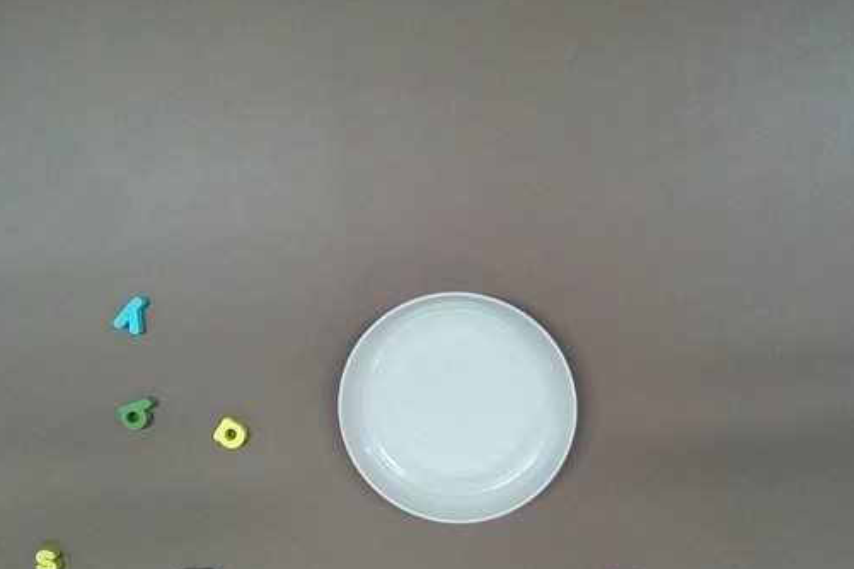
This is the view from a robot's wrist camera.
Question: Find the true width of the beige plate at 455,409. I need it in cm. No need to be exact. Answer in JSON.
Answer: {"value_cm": 20}

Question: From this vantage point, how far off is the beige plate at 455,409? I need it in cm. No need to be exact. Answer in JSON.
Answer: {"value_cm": 57}

